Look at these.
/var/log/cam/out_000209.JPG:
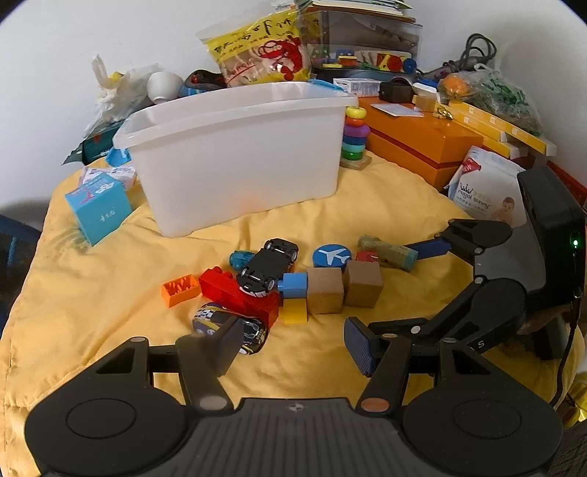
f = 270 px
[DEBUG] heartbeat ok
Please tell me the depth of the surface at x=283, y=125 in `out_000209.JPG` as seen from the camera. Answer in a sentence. I'd say 25.6 centimetres.
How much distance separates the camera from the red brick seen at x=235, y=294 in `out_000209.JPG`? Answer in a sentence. Its depth is about 21.0 centimetres.
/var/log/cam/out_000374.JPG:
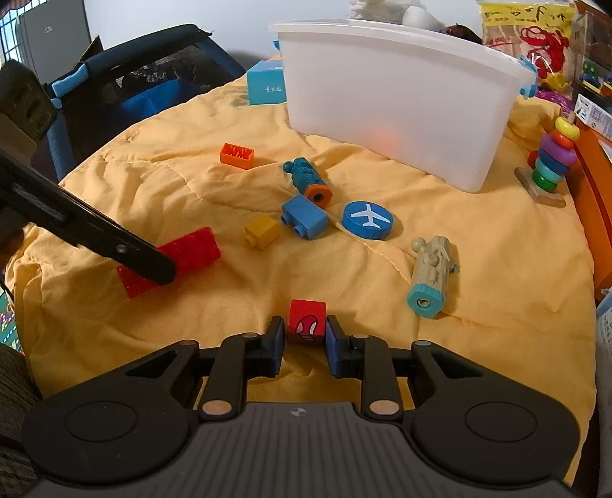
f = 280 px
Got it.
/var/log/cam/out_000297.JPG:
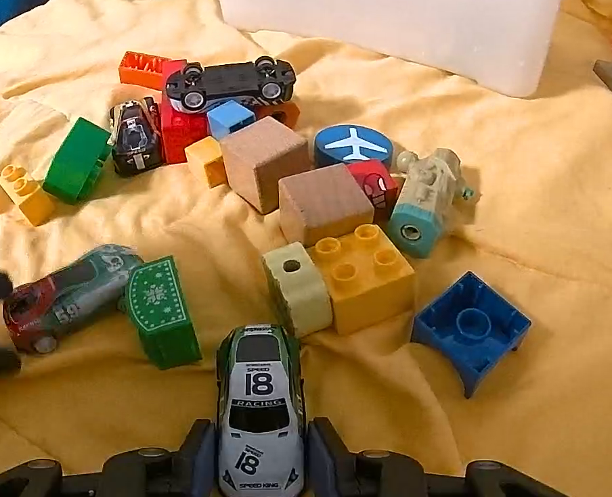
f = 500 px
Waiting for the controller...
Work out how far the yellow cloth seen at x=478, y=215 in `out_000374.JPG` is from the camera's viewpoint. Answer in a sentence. The camera is 21.3 centimetres from the yellow cloth seen at x=478, y=215 in `out_000374.JPG`.
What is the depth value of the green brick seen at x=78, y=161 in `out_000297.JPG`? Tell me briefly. 21.9 centimetres.
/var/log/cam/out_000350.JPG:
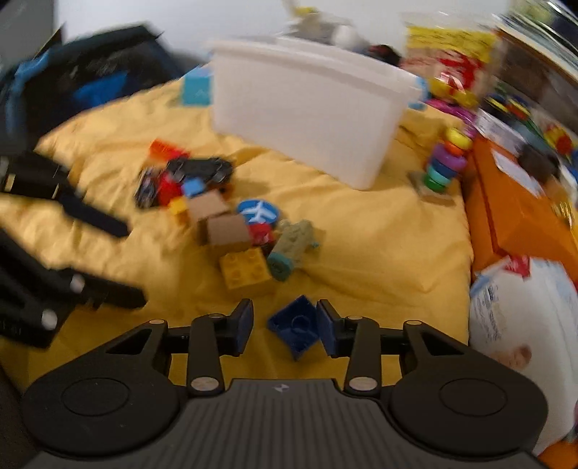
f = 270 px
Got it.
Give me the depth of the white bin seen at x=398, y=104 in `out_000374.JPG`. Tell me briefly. 22.0 centimetres.
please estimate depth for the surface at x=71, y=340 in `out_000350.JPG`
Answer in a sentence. That's 13.3 centimetres.
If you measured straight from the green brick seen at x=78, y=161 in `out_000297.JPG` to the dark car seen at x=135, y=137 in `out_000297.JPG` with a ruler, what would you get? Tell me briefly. Close to 3.5 centimetres.
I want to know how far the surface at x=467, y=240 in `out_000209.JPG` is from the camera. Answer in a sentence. Its depth is about 21.3 centimetres.
